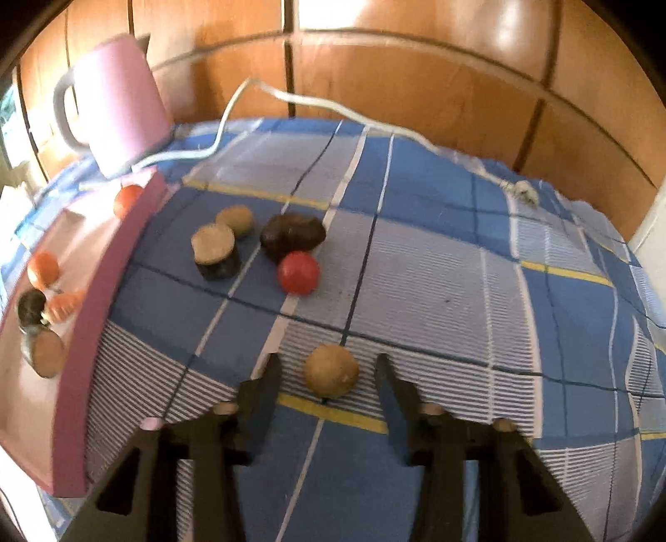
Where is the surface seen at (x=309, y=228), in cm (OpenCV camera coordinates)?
(-1.2, -4.0, 16.0)

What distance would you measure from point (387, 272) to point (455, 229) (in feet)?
0.285

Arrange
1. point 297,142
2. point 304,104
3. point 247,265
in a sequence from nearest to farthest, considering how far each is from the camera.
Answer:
point 247,265
point 297,142
point 304,104

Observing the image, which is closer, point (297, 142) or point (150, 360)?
point (150, 360)

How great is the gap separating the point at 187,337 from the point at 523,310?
233 millimetres

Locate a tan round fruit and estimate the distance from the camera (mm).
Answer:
[332,370], 109 mm

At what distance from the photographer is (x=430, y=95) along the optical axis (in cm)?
26.6

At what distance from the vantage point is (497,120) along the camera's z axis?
0.831 feet

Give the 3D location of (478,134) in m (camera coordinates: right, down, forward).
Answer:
(0.230, -0.238, 0.285)

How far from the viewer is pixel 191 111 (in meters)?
0.364

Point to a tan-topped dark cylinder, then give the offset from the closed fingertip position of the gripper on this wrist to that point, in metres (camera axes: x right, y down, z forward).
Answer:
[215, 250], offset (-0.071, -0.062, 0.019)

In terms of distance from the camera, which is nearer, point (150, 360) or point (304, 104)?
point (150, 360)

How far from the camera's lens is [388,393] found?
0.297 feet

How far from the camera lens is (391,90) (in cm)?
27.9

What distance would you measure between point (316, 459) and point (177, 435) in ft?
0.219

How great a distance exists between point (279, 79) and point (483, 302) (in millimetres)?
419

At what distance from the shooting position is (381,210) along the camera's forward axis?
0.680 ft

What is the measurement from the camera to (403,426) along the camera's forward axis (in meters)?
0.070

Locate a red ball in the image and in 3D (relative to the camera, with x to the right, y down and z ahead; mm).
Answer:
[298, 272], at (-16, -11, 145)

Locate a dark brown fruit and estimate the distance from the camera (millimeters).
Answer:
(293, 235), 157 millimeters

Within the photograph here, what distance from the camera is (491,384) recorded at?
0.122 m
